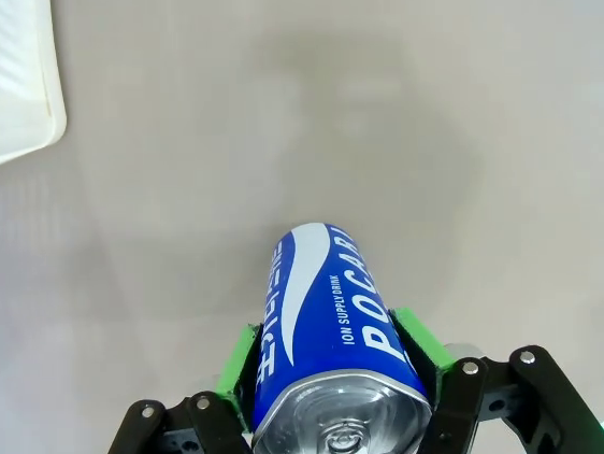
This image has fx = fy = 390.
- Between the point at (250, 57) and the point at (503, 336), which is at greater depth?
- the point at (503, 336)
- Please report the distance between the lens and the point at (33, 124). I need it in cm. Say it as you would aloud.
- seventeen centimetres
- What's the depth to the point at (142, 173) in cm? Say it as you would aloud.
- twenty-one centimetres
- Relative to the camera, is the point at (344, 144) nearer than the point at (246, 320)? (Y/N)
- Y
- Compute the depth of the point at (285, 376) in camera coordinates. I need it in cm. Say it as you would aloud.
- ten centimetres
- Determine the distance from the point at (250, 57) to the point at (33, 124). I need it in cm. Say it as you would aloud.
- twelve centimetres
